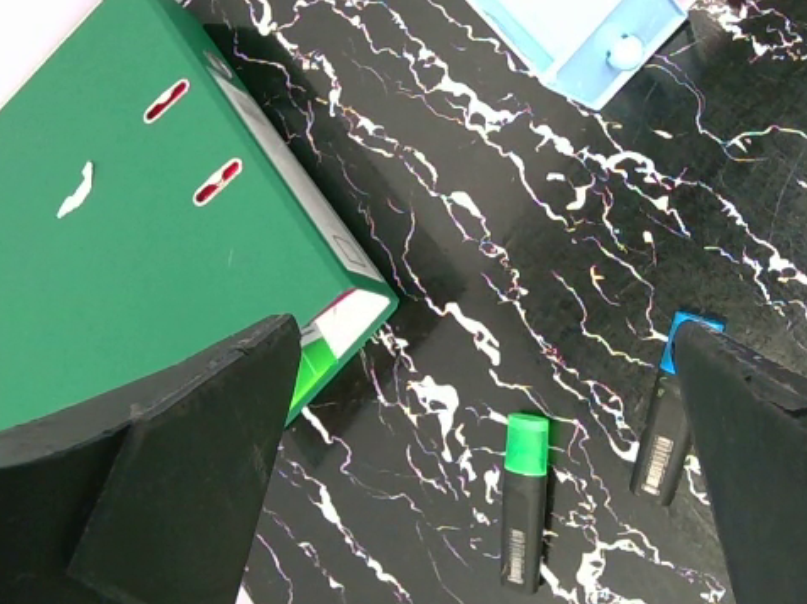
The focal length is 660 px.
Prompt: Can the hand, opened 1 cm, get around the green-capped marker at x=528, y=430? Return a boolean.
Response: false

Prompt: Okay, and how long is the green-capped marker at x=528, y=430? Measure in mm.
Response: The longest visible dimension of the green-capped marker at x=528, y=430 is 105 mm.

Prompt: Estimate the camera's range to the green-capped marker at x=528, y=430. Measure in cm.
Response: From the lens, the green-capped marker at x=528, y=430 is about 39 cm away.

